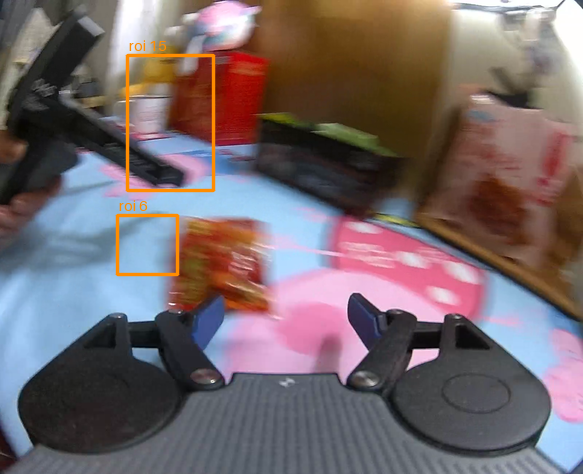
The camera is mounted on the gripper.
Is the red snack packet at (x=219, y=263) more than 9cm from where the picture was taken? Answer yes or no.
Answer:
yes
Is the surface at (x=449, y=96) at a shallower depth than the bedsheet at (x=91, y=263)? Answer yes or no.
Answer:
no
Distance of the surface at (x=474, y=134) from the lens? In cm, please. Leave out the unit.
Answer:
32.2
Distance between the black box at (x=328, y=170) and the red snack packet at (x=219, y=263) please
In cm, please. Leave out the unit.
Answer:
21.9
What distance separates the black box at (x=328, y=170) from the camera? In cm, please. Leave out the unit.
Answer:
33.1
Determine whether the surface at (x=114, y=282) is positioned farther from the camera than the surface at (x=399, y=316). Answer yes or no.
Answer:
yes
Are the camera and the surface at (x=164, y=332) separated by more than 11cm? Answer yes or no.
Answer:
no
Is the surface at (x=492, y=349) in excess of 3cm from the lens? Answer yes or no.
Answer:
yes
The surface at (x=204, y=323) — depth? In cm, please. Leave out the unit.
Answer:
10.1
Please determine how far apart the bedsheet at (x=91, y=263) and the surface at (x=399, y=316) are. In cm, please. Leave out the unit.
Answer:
20.5
